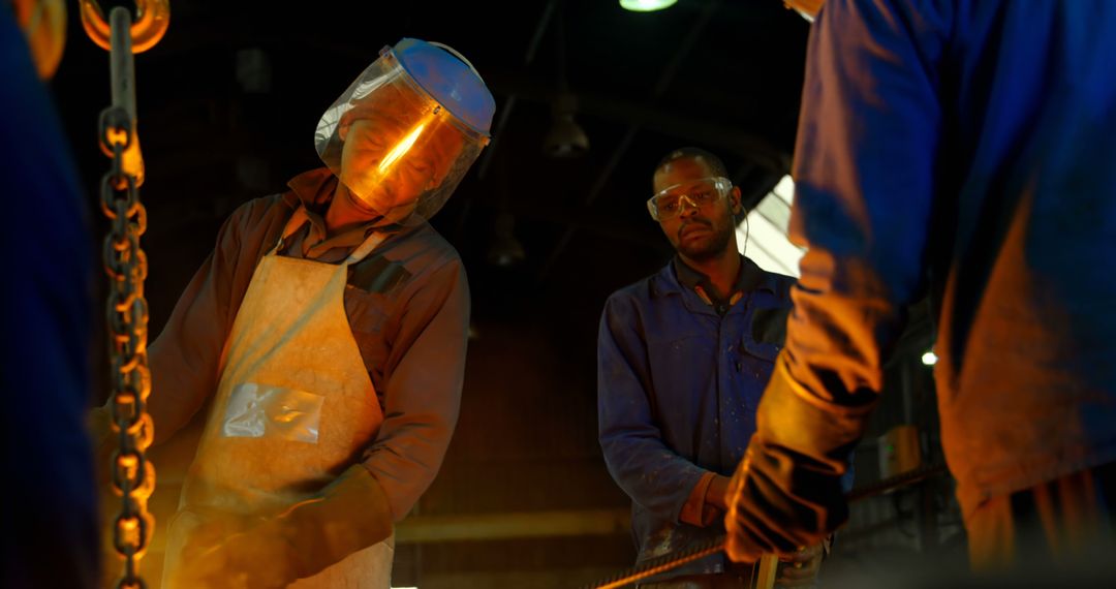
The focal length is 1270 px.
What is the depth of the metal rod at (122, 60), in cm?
198.3
